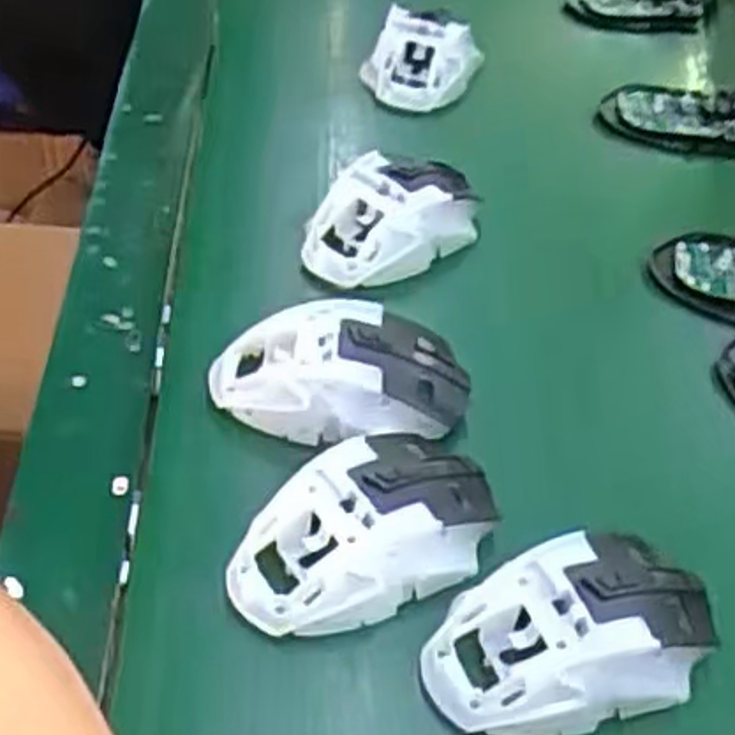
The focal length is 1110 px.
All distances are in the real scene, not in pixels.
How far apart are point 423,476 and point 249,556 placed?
76 millimetres

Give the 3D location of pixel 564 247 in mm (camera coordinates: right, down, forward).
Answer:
(135, -82, 759)

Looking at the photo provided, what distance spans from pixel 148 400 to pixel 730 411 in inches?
11.19

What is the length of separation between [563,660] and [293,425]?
16.0 centimetres

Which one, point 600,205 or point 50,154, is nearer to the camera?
point 600,205

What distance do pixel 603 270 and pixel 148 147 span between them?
1.068ft

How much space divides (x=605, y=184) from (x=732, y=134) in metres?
0.086

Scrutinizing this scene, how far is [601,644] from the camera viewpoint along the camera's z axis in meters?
0.398

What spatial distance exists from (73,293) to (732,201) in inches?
17.13

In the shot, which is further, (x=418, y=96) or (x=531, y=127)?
(x=531, y=127)

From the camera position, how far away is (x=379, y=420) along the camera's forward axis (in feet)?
1.580

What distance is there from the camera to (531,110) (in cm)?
75.5

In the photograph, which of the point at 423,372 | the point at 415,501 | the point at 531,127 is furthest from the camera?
the point at 531,127

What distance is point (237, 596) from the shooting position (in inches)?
16.90

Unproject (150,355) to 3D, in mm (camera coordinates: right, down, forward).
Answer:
(-103, -6, 523)

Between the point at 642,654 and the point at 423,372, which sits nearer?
the point at 642,654

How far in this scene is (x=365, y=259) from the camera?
0.565 m

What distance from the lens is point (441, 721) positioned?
1.327 feet

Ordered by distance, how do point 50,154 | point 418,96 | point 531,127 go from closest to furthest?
1. point 418,96
2. point 531,127
3. point 50,154

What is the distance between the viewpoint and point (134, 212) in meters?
0.598

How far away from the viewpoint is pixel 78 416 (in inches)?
19.37

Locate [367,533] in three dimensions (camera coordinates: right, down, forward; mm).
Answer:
(0, 64, 425)

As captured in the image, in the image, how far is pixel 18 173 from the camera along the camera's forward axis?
1.186m
